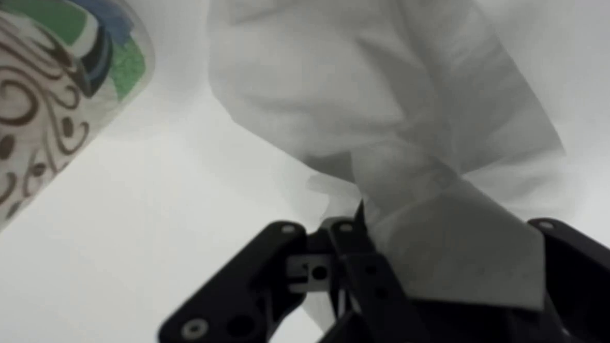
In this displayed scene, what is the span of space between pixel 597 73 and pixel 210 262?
0.847 feet

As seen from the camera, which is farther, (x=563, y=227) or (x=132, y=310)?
(x=132, y=310)

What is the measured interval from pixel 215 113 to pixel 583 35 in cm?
17.1

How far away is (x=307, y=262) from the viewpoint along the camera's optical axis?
11.9 cm

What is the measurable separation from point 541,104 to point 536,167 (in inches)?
1.25

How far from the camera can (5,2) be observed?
124mm

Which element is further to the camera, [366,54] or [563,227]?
[366,54]

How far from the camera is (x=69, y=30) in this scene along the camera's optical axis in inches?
5.29

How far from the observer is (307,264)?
0.12m

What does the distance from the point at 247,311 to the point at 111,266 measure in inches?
11.19

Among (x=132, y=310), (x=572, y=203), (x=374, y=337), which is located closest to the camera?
(x=374, y=337)

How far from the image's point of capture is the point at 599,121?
0.16m

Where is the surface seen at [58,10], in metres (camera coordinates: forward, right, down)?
(0.136, -0.087, -0.057)

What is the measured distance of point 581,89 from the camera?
158 mm

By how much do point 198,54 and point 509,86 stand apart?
0.475ft

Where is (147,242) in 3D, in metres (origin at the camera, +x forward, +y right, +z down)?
(0.292, -0.120, 0.054)

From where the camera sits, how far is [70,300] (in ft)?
1.24

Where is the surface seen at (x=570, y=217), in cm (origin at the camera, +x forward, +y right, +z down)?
(19.5, 13.9, 2.4)

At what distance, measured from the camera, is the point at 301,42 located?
0.15 metres

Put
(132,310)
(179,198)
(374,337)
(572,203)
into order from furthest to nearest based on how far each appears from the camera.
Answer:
(132,310), (179,198), (572,203), (374,337)

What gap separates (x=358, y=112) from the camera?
0.481 feet

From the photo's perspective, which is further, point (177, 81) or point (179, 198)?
point (179, 198)

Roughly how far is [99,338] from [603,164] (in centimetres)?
46.9
